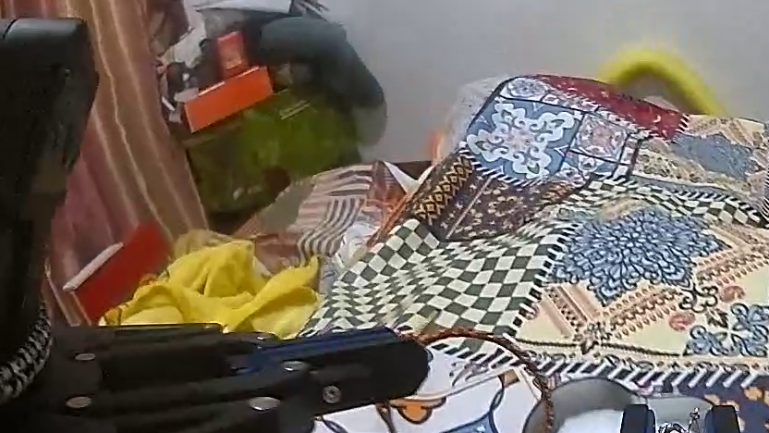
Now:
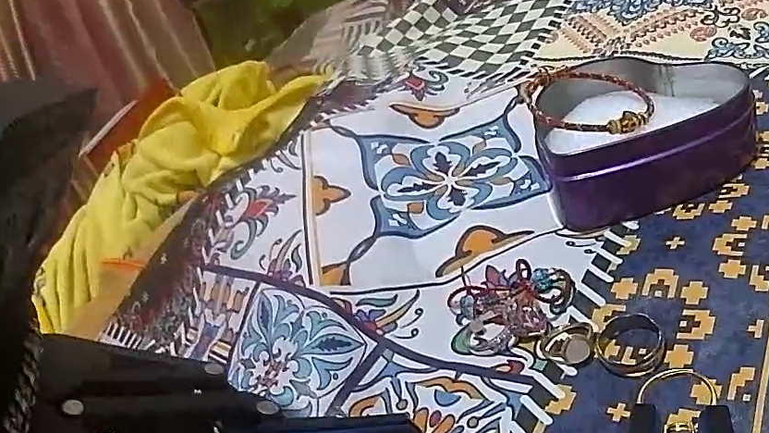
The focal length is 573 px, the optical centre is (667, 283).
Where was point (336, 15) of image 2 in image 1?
[322, 185]
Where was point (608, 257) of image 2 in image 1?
out of view
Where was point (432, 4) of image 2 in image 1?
[414, 229]
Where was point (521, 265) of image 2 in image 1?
out of view
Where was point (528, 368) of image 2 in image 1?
out of view
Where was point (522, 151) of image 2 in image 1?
out of view
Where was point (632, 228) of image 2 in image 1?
out of view
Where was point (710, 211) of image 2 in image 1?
out of view
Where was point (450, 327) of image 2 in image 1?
out of view
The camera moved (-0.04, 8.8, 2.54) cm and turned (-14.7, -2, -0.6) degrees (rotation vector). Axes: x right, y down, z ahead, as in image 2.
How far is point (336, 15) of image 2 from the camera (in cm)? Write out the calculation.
Match in image 1: (322, 185)
Lens distortion: too large to triangulate
Estimated depth ~ 100.3 cm
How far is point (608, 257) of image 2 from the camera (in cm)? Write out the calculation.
Match in image 1: out of view, so can't triangulate
Estimated depth ~ 21.6 cm
